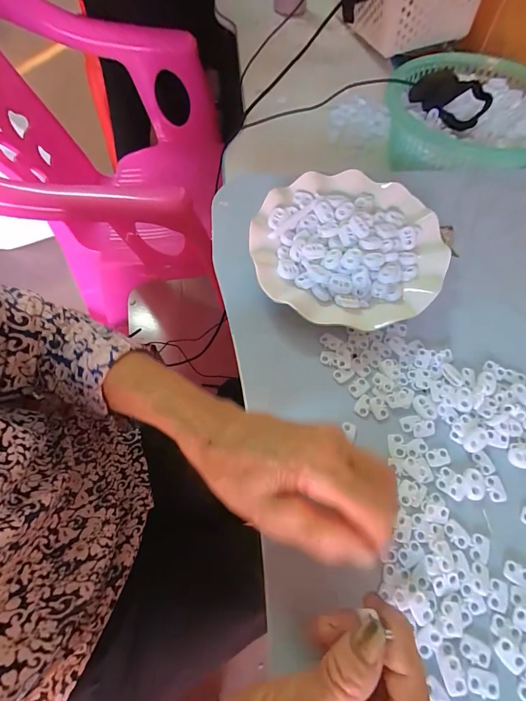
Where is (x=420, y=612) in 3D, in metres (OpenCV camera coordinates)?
(0.100, 0.167, 0.205)

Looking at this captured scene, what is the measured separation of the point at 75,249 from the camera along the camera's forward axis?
748 mm

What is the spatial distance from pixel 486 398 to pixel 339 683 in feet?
0.737

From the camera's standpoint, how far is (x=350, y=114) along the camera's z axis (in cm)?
59.3

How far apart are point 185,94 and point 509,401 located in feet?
3.232

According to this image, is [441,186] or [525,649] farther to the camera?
[441,186]

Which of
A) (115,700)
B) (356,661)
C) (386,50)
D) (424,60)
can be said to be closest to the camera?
(356,661)

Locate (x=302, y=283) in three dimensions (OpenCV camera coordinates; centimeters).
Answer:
(3.6, -6.0, 30.6)

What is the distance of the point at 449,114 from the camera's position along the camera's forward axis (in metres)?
0.470

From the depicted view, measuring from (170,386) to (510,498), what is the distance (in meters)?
0.264

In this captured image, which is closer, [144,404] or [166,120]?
[144,404]

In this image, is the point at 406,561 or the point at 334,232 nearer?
the point at 406,561

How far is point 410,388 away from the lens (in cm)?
27.9

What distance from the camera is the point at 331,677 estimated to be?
145 mm

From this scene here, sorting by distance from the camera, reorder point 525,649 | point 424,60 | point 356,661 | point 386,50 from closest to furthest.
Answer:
point 356,661 → point 525,649 → point 424,60 → point 386,50

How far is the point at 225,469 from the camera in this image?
186 millimetres

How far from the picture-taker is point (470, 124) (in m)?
0.461

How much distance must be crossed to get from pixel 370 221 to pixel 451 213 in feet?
0.420

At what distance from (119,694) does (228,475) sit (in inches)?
11.05

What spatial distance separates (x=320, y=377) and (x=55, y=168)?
0.823m

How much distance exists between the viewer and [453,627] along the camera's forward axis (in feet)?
0.666

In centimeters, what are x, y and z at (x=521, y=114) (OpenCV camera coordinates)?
(34.7, -31.5, 45.2)

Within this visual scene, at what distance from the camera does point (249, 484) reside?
0.176 metres
